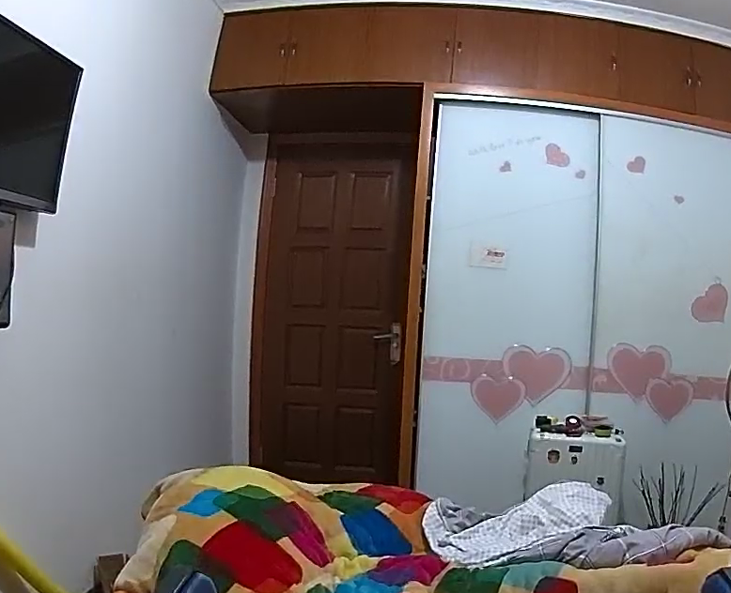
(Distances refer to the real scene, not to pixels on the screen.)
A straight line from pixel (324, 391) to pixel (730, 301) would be 2.06 m long.
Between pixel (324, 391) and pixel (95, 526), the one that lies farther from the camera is pixel (324, 391).
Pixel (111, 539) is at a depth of 1.81 m.
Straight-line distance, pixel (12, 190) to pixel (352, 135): 2.10 m.
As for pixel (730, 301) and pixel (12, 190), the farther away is pixel (730, 301).
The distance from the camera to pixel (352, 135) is 3.11 m.
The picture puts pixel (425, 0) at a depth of 2.43 m.
